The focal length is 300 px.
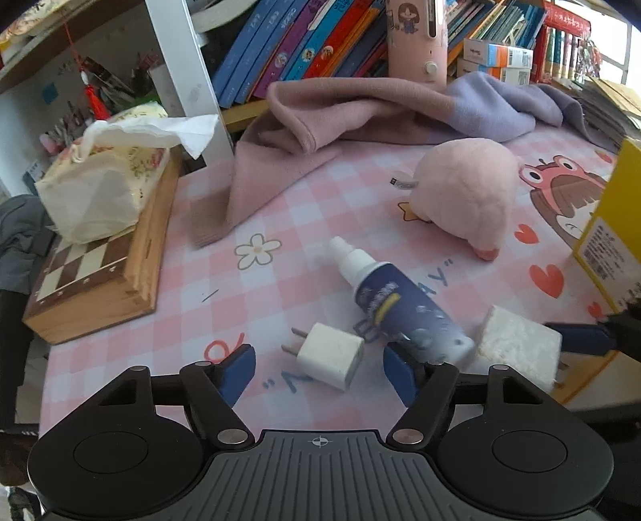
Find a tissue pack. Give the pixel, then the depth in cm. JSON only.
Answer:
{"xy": [107, 180], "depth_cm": 16.8}

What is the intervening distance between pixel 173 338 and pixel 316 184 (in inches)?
7.57

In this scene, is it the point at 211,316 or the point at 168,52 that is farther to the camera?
the point at 168,52

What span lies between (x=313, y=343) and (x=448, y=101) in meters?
0.282

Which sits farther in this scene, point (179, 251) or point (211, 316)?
point (179, 251)

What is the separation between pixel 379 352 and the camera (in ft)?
0.572

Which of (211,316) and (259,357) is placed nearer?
(259,357)

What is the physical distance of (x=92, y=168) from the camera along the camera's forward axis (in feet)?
0.509

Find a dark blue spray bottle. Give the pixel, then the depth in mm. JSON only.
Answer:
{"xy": [395, 306], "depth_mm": 158}

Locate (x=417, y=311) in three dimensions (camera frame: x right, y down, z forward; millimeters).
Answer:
(51, 18, 154)

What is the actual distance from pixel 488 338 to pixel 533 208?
0.178 metres

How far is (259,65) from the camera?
1.111 ft

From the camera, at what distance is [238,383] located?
0.380ft

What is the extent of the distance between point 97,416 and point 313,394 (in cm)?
12.4

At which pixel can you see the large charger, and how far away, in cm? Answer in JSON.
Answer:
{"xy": [517, 346], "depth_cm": 13.4}

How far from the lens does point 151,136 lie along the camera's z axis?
15.4 centimetres

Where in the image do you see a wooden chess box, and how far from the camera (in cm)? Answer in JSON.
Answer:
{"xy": [100, 276], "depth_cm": 18.1}

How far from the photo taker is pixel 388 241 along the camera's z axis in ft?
0.749

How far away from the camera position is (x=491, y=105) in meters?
0.271

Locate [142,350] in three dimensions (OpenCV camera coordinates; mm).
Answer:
(-137, 56, 194)

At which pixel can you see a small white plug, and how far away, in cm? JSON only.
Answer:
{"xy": [330, 354], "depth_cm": 15.2}

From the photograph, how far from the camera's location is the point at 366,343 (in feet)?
0.587
